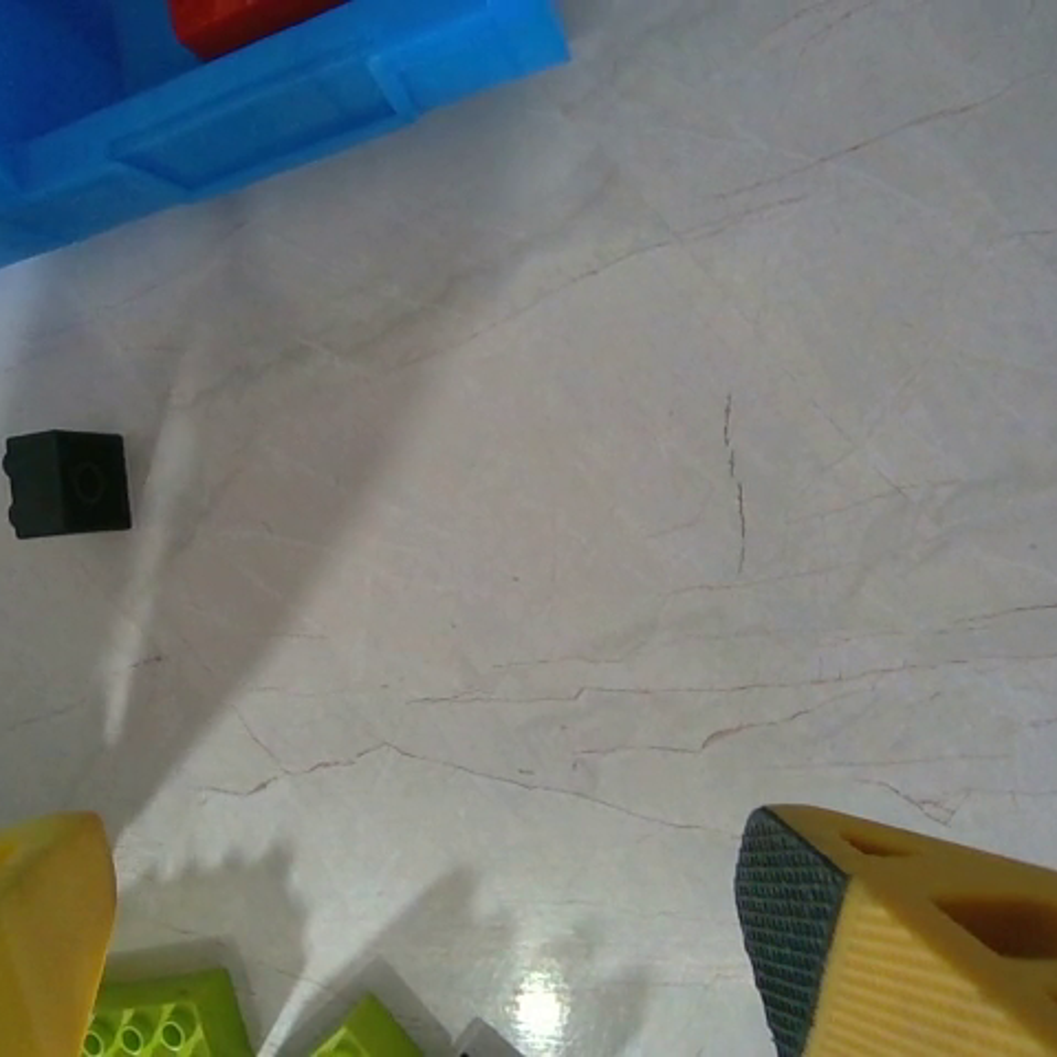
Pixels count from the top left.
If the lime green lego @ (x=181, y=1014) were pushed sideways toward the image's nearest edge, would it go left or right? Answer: left
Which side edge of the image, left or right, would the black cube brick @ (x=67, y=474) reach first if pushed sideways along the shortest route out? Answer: left
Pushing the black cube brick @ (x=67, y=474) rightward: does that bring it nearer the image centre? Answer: yes
